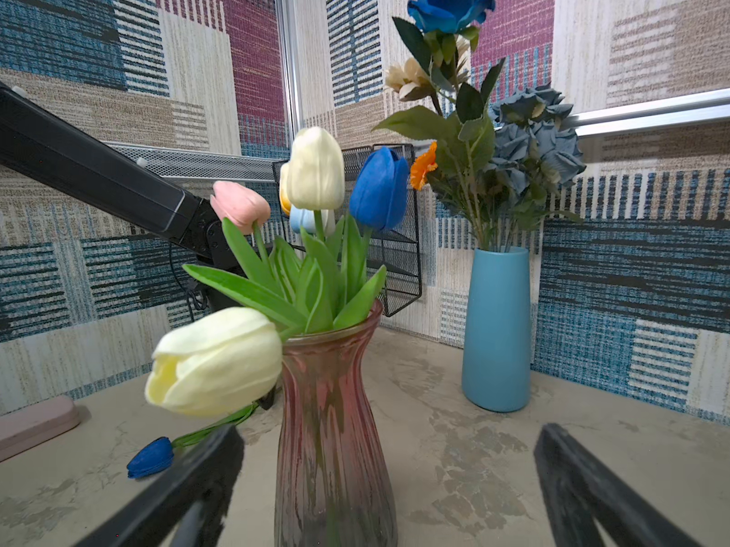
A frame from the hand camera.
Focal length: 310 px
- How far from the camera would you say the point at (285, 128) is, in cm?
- 87.0 cm.
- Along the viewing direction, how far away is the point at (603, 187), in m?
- 0.447 m.
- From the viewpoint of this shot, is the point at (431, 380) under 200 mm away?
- No.
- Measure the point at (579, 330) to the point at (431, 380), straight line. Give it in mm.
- 267 mm.
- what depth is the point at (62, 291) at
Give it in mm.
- 594 mm.
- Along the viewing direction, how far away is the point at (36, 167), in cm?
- 29.0 cm.
